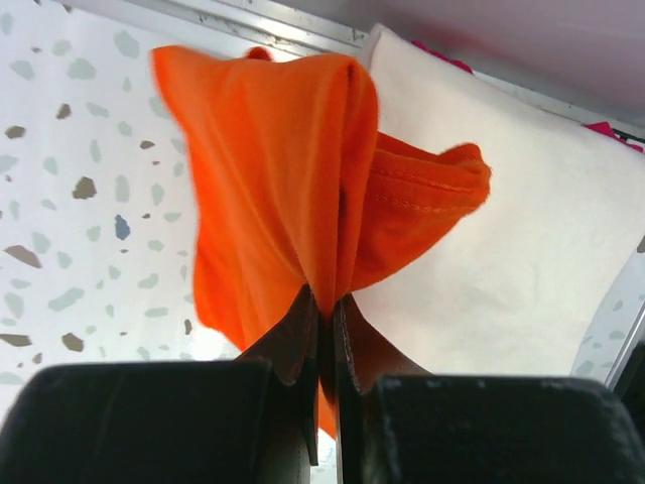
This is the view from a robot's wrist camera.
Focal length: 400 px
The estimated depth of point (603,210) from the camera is 28.9 centimetres.
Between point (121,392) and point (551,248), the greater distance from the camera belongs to point (551,248).
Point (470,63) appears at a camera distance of 31.4 centimetres.
